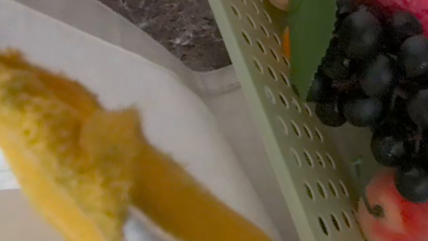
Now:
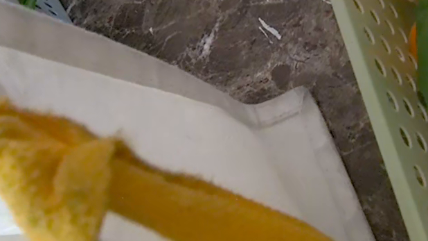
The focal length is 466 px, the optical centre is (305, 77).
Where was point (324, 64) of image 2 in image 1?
out of view
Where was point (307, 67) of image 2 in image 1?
out of view
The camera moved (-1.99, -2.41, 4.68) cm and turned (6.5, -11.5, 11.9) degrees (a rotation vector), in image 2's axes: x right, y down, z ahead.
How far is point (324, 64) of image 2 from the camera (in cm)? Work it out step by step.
Same point in image 1: out of view, so can't triangulate
Depth ≈ 29.6 cm
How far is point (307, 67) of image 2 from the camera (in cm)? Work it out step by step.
Same point in image 1: out of view, so can't triangulate
Depth ≈ 30.3 cm
